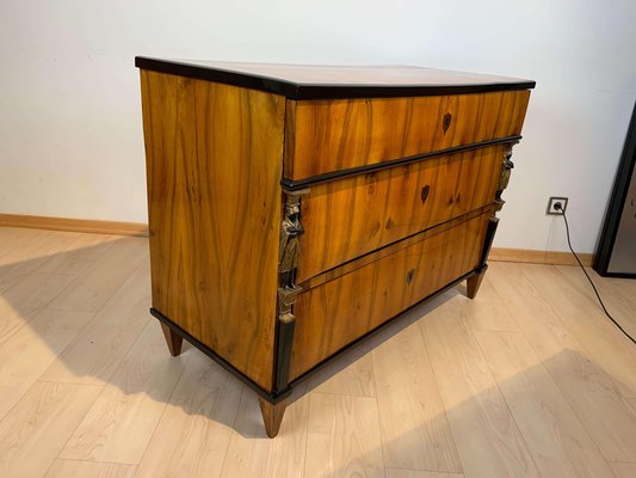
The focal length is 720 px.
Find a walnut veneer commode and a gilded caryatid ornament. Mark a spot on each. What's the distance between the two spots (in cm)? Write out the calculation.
Walnut veneer commode: at (315, 204), depth ≈ 205.7 cm
Gilded caryatid ornament: at (289, 252), depth ≈ 201.4 cm
Gap across the image ≈ 15.4 cm
Depth gap = 205.7 − 201.4 = 4.3 cm
Distance = √(gap across the image² + depth gap²) = √(15.4² + 4.3²) = 16.0 cm
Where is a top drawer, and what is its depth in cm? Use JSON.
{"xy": [391, 128], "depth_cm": 217.0}
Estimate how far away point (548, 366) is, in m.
2.796
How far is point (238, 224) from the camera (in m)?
2.110
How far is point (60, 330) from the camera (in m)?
2.765
